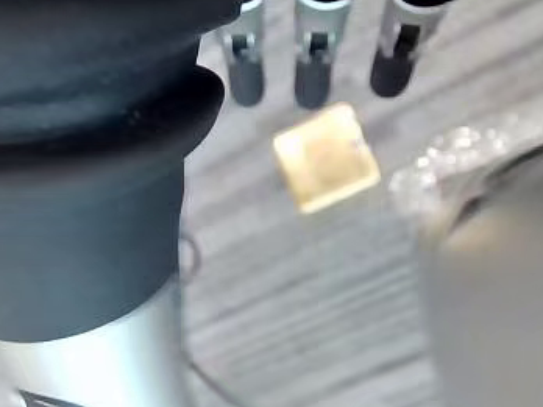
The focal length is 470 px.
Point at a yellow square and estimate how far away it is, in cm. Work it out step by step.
Position in the image: (337, 161)
Edge pixels: (284, 177), (363, 141)
Size in pixels = √((363 - 284)² + (177 - 141)²) = 87 px
Actual size ≈ 11.4 cm
Distance from the camera = focal length · actual size / size in pixels = 470 · 11.4 / 87 = 61.6 cm
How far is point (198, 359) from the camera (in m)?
0.631
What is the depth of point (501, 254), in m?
0.110
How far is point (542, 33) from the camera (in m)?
0.553
